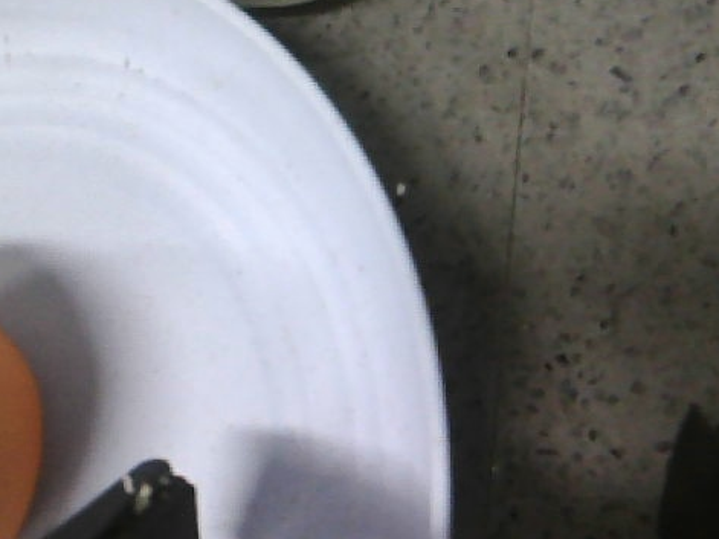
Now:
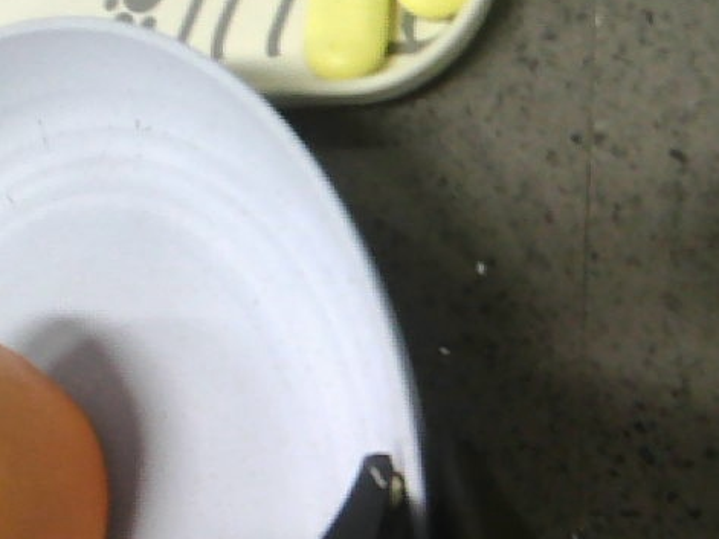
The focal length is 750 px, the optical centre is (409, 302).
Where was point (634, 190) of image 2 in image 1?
[570, 108]
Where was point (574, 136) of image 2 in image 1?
[510, 51]
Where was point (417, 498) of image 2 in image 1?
moved
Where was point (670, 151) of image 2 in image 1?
[612, 70]
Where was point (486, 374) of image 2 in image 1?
hidden
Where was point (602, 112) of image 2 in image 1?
[541, 26]
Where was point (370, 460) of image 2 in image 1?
moved
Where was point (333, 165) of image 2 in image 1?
hidden
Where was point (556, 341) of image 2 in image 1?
[479, 267]
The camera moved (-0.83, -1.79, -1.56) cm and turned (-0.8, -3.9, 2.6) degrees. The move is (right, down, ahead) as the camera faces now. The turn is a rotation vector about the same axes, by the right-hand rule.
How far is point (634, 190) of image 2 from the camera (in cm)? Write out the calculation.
In image 1: (570, 108)
Lens distortion: small
With the camera's turn undone = (570, 108) rotated by (0.8, 3.9, -2.6) degrees = (616, 85)
Parallax in y = 85 − 190 = -105 px
Pixels from centre = 85 − 302 = -217 px
Depth = (focal length × move down − pixels from centre × move ahead) ÷ parallax = (750 × (-1.79) − (-217) × (-1.56)) ÷ (-105) = (-1342.5 − 338.52) ÷ (-105) = -1681.02 ÷ (-105) = 16.0 cm
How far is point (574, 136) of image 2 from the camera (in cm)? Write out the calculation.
In image 1: (510, 51)
Lens distortion: small
With the camera's turn undone = (510, 51) rotated by (0.8, 3.9, -2.6) degrees = (551, 31)
Parallax in y = 31 − 136 = -105 px
Pixels from centre = 31 − 302 = -271 px
Depth = (focal length × move down − pixels from centre × move ahead) ÷ parallax = (750 × (-1.79) − (-271) × (-1.56)) ÷ (-105) = (-1342.5 − 422.76) ÷ (-105) = -1765.26 ÷ (-105) = 16.8 cm
